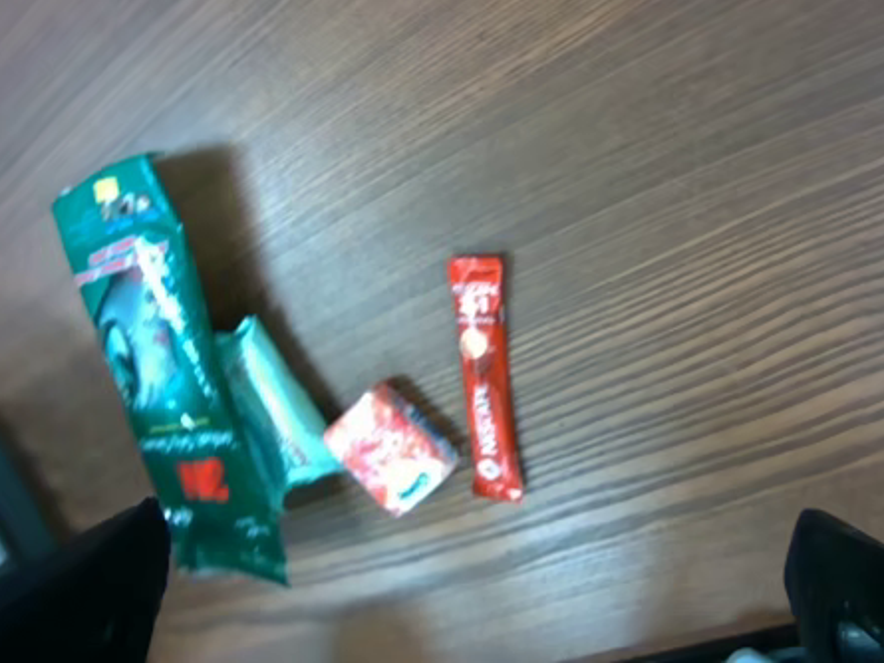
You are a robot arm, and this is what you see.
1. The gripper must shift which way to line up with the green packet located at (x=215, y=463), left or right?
left
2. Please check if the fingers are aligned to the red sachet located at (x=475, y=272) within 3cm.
no
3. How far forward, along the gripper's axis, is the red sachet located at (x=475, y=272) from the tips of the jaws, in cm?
27.9cm
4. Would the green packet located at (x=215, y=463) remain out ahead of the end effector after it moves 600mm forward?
no
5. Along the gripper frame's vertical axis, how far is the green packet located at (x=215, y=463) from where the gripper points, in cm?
20.5cm down
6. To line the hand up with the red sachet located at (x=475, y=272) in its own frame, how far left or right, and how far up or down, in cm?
0.3cm left; 6.9cm down
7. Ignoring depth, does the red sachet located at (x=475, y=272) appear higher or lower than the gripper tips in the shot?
higher
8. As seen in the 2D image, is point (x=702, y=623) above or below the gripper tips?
below
